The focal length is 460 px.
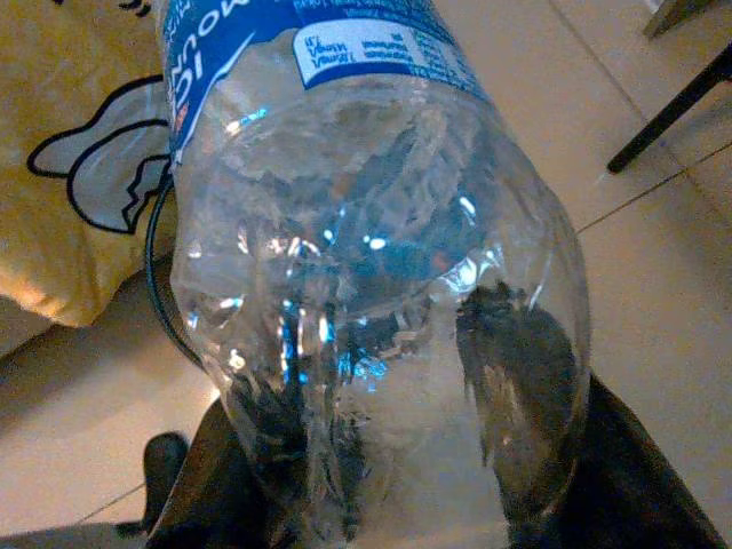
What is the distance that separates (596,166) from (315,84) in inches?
26.22

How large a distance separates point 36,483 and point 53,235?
17.99 inches

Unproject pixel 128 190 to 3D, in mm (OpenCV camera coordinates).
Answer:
(-231, -76, 447)

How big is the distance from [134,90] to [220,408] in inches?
15.55

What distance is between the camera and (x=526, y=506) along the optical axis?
6.2 cm

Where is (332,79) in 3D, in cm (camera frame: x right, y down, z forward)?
(-0.6, -3.2, 7.7)

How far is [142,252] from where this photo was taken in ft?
1.656

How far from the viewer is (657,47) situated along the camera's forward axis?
26.39 inches

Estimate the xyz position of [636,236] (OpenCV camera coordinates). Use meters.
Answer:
(0.362, -0.044, 0.618)

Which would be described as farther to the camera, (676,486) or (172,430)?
(172,430)

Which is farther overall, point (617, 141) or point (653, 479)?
point (617, 141)

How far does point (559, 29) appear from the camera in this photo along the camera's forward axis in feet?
2.293

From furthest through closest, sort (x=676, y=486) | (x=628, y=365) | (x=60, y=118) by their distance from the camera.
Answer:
(x=628, y=365)
(x=60, y=118)
(x=676, y=486)

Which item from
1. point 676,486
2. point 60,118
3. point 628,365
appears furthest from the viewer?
point 628,365

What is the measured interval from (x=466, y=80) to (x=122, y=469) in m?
0.721

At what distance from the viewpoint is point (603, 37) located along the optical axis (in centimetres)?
68.6

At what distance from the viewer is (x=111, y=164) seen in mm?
415

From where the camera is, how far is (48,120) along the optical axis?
35.1 cm

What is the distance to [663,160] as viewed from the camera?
0.635 metres

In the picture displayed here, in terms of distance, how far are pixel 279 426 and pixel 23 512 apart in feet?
2.626

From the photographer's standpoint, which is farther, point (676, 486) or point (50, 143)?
point (50, 143)

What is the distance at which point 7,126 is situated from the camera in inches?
13.06

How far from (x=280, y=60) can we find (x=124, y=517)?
2.378 feet
